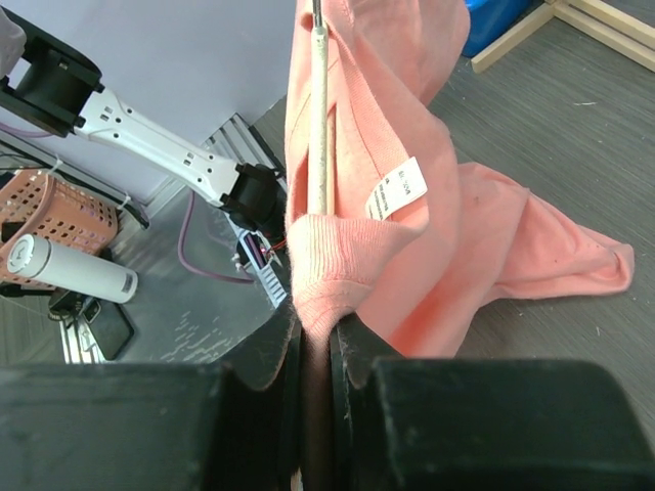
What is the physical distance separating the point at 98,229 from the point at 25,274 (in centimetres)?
23.0

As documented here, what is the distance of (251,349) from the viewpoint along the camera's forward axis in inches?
3.51

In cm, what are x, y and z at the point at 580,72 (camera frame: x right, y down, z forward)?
(35.0, -24.1, 53.7)

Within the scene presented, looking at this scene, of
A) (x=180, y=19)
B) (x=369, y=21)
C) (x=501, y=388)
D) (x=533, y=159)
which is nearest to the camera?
(x=501, y=388)

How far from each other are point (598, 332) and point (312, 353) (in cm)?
44.6

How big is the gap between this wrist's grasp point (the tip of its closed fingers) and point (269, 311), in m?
0.49

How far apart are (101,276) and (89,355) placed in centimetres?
17.5

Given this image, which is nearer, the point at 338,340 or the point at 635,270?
the point at 338,340

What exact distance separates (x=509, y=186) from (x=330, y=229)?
0.42 m

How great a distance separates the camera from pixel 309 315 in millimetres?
111

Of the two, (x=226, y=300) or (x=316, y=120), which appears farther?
(x=226, y=300)

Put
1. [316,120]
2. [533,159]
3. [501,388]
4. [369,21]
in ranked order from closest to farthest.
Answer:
[501,388]
[316,120]
[369,21]
[533,159]

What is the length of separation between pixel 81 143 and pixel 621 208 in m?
0.83

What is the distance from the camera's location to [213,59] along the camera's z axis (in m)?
0.74

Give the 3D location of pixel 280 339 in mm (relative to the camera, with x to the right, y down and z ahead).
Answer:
(-10, 21, 95)

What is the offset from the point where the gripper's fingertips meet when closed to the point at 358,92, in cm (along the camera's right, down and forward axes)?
(1.7, -8.3, 1.6)

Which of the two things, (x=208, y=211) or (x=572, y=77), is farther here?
(x=208, y=211)

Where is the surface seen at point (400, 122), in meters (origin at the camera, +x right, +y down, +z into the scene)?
(0.042, -0.069, 0.215)

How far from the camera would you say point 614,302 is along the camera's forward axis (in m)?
0.43

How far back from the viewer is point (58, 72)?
0.44 m

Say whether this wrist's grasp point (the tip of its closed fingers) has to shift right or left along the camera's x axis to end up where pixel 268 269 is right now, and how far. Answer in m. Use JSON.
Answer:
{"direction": "left", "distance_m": 0.085}

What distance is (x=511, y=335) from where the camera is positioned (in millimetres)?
468

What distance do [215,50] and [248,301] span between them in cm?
46.1

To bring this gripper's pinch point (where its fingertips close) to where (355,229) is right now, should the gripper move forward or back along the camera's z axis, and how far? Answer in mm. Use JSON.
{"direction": "back", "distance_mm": 31}

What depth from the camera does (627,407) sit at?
0.03 metres

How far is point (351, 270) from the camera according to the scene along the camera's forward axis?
11.5 cm

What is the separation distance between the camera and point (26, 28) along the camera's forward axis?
424 mm
